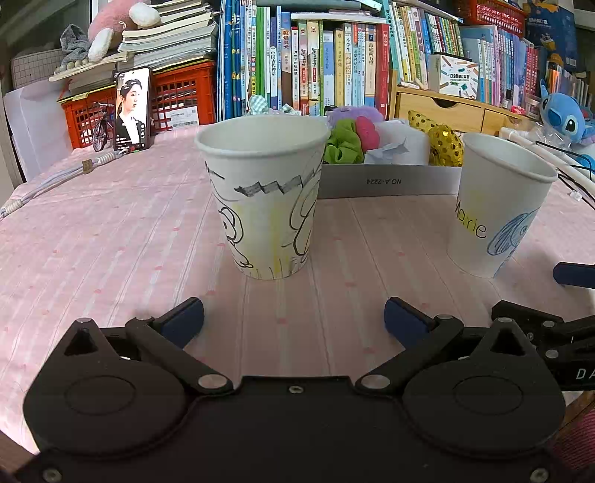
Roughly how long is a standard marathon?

About 42 kilometres

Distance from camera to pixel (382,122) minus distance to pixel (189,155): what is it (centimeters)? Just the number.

-4.8

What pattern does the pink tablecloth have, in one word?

Stripes

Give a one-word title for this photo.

Tabletop

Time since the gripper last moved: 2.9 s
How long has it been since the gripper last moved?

2.9 s

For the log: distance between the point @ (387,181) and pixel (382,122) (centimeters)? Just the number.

11.5

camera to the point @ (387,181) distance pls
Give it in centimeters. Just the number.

25.2

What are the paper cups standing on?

A table with a pink cloth

